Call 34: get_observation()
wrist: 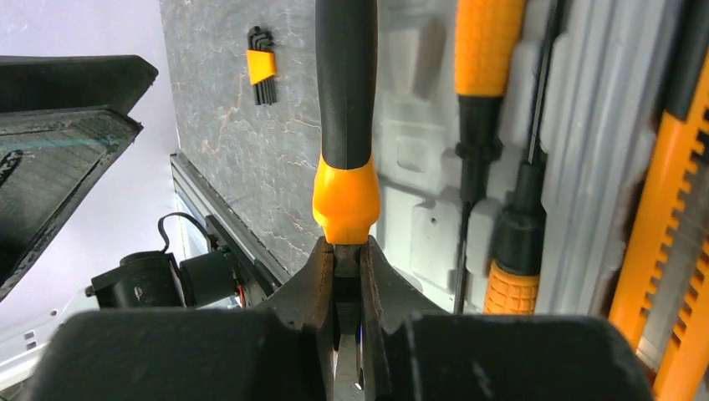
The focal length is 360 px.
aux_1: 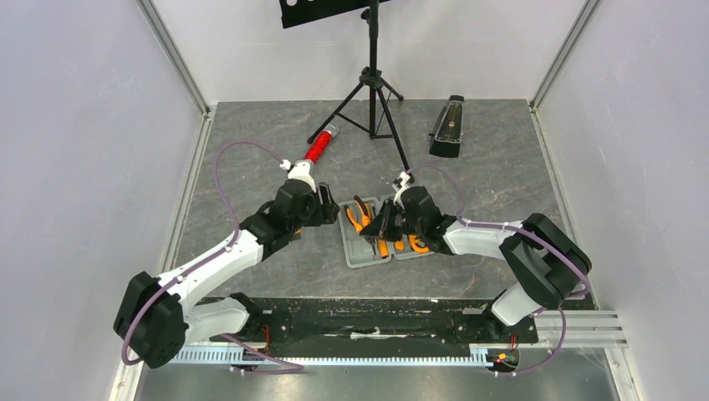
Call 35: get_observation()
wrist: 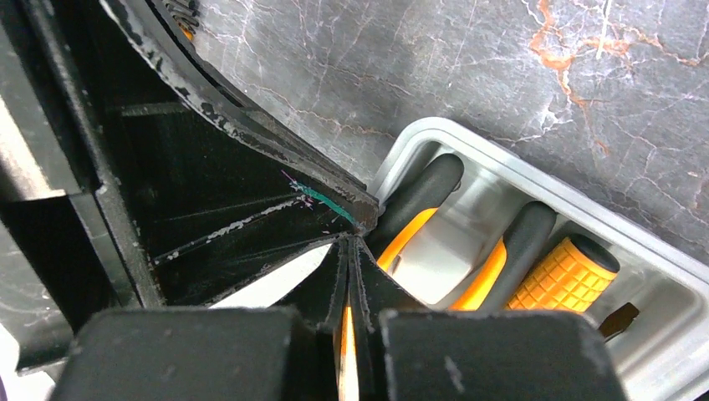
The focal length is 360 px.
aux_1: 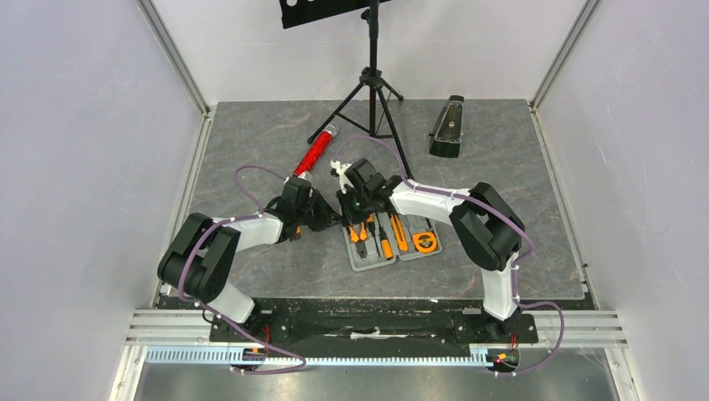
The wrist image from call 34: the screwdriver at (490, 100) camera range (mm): 130
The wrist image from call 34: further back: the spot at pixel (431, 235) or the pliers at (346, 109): spot at pixel (431, 235)
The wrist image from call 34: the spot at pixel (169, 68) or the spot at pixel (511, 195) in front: spot at pixel (511, 195)
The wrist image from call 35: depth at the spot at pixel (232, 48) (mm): 174
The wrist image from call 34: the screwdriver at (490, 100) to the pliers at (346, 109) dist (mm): 59
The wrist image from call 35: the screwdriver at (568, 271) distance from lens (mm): 125
